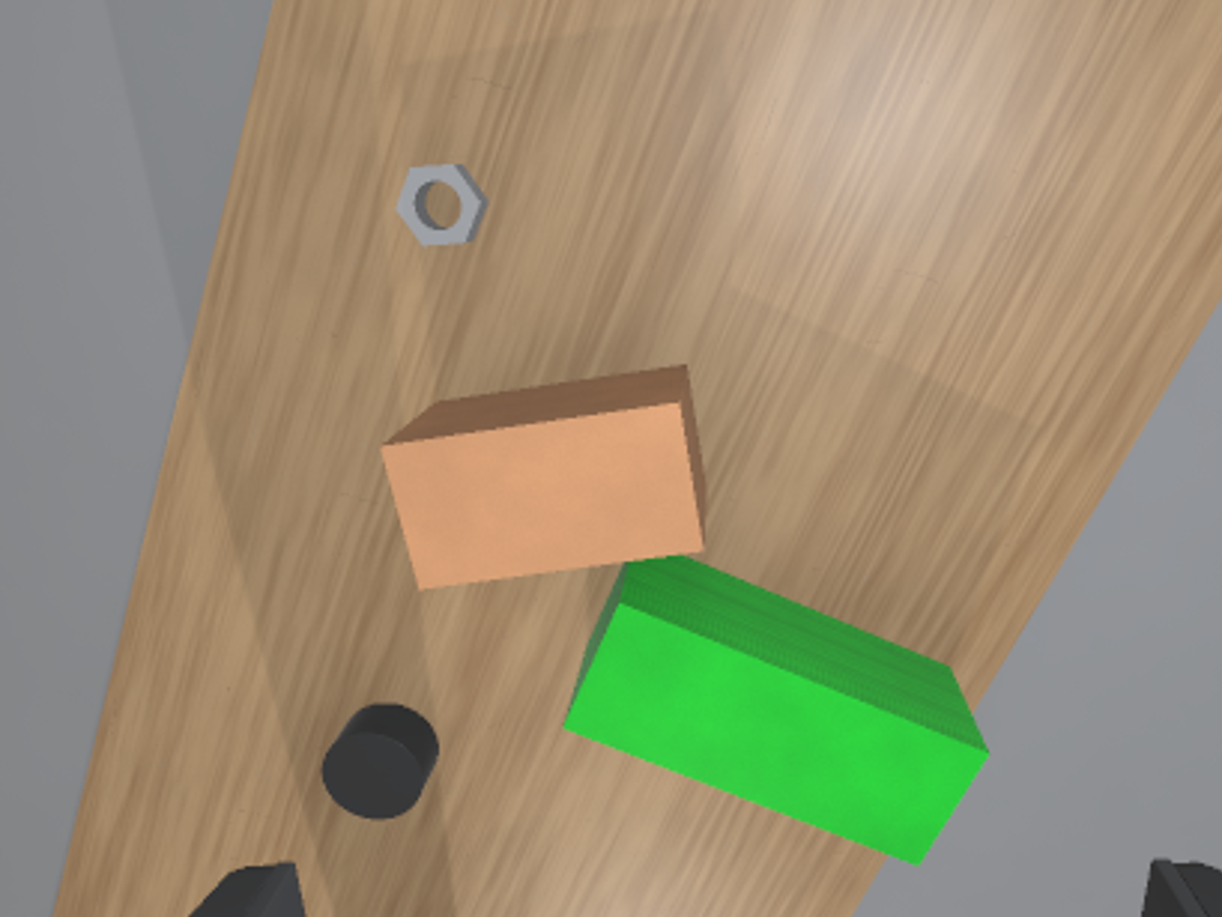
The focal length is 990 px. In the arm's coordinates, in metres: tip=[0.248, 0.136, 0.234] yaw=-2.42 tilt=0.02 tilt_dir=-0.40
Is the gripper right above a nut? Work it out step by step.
Nut: pixel (419, 216)
Where the gripper would land: (723, 347)
Error right in the image ≈ -0.105 m
Error up in the image ≈ 0.049 m
Image right, in the arm's axes = (cos(yaw), sin(yaw)) = (cos(-2.42), sin(-2.42)) = (-0.751, -0.661)
Image up, in the arm's axes = (-sin(yaw), cos(yaw)) = (0.661, -0.751)
Move = error right × image right + error up × image up = -0.105 × (-0.751, -0.661) + 0.049 × (0.661, -0.751) = (0.111, 0.033) m
New position = tip + move = (0.248, 0.136) + (0.111, 0.033) = (0.359, 0.169) m
Distance to move = √(0.111² + 0.033²) = 0.116 m
Lined up (within 0.02 m)? 0.116 ≥ 0.02, so no
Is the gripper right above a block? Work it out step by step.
Block: pixel (551, 479)
Where the gripper would land: (723, 347)
Error right in the image ≈ -0.055 m
Error up in the image ≈ -0.030 m
Image right, in the arm's axes = (cos(yaw), sin(yaw)) = (cos(-2.42), sin(-2.42)) = (-0.751, -0.661)
Image up, in the arm's axes = (-sin(yaw), cos(yaw)) = (0.661, -0.751)
Move = error right × image right + error up × image up = -0.055 × (-0.751, -0.661) + (-0.030) × (0.661, -0.751) = (0.021, 0.059) m
New position = tip + move = (0.248, 0.136) + (0.021, 0.059) = (0.269, 0.195) m
Distance to move = √(0.021² + 0.059²) = 0.063 m
Lined up (within 0.02 m)? 0.063 ≥ 0.02, so no
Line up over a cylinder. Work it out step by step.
Cylinder: pixel (380, 760)
Where the gripper would land: (723, 347)
Error right in the image ≈ -0.141 m
Error up in the image ≈ -0.161 m
Image right, in the arm's axes = (cos(yaw), sin(yaw)) = (cos(-2.42), sin(-2.42)) = (-0.751, -0.661)
Image up, in the arm's axes = (-sin(yaw), cos(yaw)) = (0.661, -0.751)
Move = error right × image right + error up × image up = -0.141 × (-0.751, -0.661) + (-0.161) × (0.661, -0.751) = (-0.001, 0.214) m
New position = tip + move = (0.248, 0.136) + (-0.001, 0.214) = (0.247, 0.350) m
Distance to move = √((-0.001)² + 0.214²) = 0.214 m
Lined up already (within 0.02 m)? 0.214 ≥ 0.02, so no
